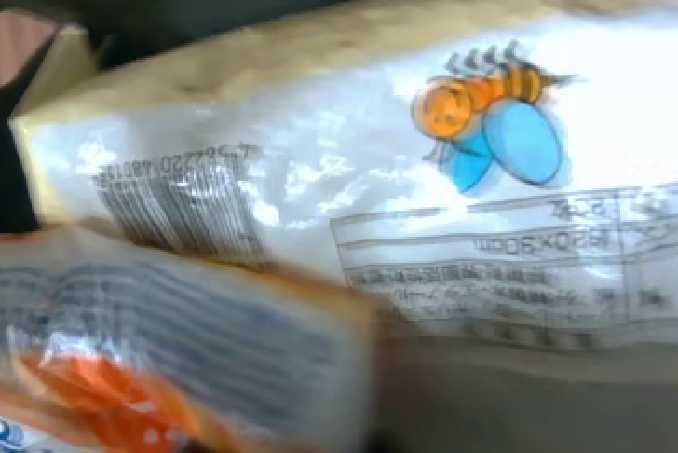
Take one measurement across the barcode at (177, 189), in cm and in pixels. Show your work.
Physical size ≈ 1.3 cm
Opposite edges: (174, 156), (184, 250)
Size in the image = sqrt((184 - 174)^2 + (250 - 156)^2) = 95 px
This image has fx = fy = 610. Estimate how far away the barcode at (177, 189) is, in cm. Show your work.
Depth = focal length * physical size / size in the image = 610 * 1.3 / 95 = 8.3 cm
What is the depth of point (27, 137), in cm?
9.6
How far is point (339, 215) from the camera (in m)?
0.075
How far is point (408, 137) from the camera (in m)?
0.071
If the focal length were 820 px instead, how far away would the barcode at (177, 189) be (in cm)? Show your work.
Depth = focal length * physical size / size in the image = 820 * 1.3 / 95 = 11.2 cm
